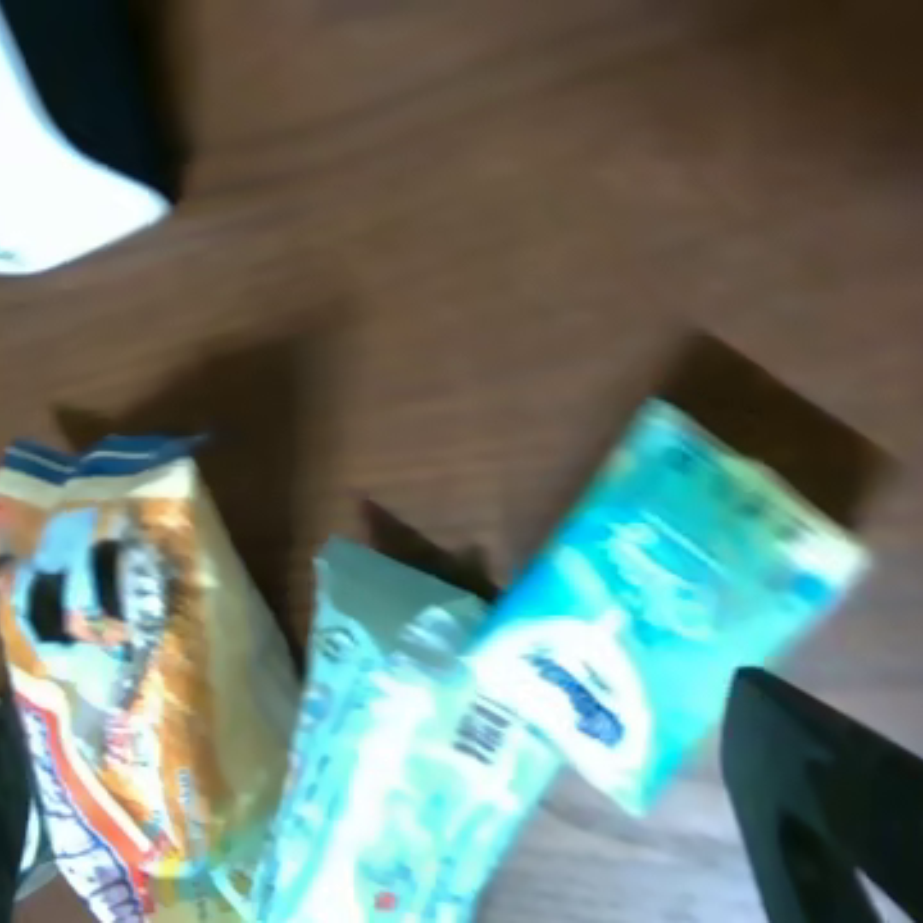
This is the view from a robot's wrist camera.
Of the two sideways gaps around the snack bag at (139, 637), is the gap to the left border the larger one?
No
Scanning the camera image from right to left, does the teal packet at (693, 567) show up later than the gripper?
No
